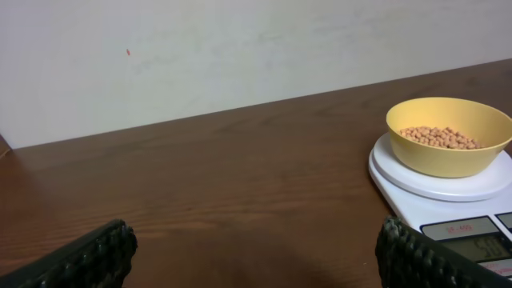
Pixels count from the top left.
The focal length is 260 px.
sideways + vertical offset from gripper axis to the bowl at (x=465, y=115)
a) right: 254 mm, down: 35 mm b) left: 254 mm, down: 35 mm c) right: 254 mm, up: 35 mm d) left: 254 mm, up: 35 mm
a)
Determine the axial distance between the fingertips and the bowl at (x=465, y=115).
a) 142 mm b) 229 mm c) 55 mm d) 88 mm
b)
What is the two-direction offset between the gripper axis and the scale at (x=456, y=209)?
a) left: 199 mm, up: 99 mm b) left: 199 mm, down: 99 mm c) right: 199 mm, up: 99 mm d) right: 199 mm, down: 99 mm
d)
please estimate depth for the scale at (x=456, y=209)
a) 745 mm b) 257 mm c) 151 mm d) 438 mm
b)
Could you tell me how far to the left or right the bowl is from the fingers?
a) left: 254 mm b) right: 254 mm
b)
